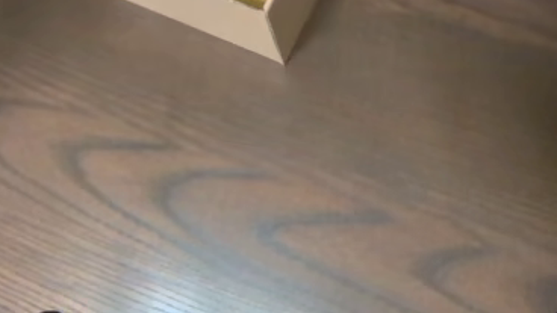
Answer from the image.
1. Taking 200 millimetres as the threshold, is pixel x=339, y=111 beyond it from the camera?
Yes
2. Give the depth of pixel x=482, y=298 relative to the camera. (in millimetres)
Approximately 383 millimetres
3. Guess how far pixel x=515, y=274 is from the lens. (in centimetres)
Approximately 38.3 centimetres
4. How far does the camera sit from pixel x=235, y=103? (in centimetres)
Approximately 44.5 centimetres
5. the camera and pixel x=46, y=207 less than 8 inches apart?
No
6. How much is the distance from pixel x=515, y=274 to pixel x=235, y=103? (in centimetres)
Approximately 27.7 centimetres
